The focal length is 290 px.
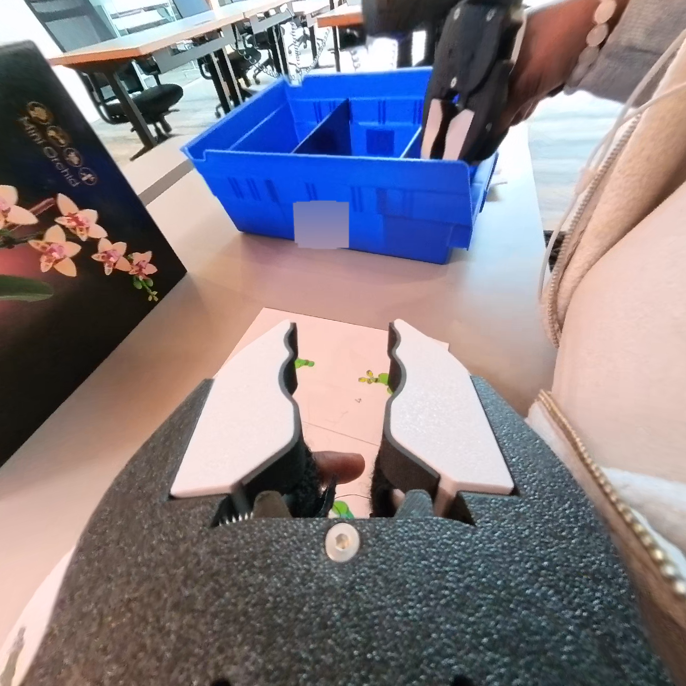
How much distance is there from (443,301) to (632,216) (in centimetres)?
13.7

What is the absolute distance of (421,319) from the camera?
0.251m

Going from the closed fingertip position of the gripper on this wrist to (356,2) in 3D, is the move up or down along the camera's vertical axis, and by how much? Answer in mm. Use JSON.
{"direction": "up", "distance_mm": 1575}

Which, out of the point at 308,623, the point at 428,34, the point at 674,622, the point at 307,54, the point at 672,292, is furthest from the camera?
the point at 307,54

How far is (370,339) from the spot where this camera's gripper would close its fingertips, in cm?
10.2

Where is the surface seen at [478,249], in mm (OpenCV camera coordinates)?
(140, -97, 298)

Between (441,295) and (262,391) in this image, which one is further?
(441,295)

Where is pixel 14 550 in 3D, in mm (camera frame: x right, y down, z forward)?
(-202, 127, 176)

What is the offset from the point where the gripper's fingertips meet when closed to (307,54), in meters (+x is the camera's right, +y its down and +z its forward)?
(-0.488, -3.954, 3.809)

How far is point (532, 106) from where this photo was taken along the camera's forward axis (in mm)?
254

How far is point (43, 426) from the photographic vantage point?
0.753ft

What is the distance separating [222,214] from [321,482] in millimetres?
398

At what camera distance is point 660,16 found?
190mm

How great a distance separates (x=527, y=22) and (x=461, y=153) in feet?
0.283

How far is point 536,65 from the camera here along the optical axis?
8.58 inches

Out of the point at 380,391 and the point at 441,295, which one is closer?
the point at 380,391

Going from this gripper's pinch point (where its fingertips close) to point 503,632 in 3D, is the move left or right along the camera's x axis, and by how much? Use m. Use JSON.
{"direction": "right", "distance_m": 0.022}

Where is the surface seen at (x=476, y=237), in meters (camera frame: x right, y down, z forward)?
(0.144, -0.114, 0.311)

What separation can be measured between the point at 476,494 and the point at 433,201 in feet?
0.755

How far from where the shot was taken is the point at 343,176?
24.4 cm

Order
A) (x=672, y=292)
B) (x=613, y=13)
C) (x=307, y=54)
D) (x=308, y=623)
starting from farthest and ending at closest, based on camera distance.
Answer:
(x=307, y=54) → (x=613, y=13) → (x=672, y=292) → (x=308, y=623)

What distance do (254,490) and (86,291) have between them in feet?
0.899

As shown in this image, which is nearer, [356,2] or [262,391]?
[262,391]

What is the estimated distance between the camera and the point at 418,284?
0.909 ft

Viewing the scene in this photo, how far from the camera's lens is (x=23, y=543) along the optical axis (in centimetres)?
17.8

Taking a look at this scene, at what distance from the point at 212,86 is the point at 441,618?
18.569 ft

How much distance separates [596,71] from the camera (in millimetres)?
223
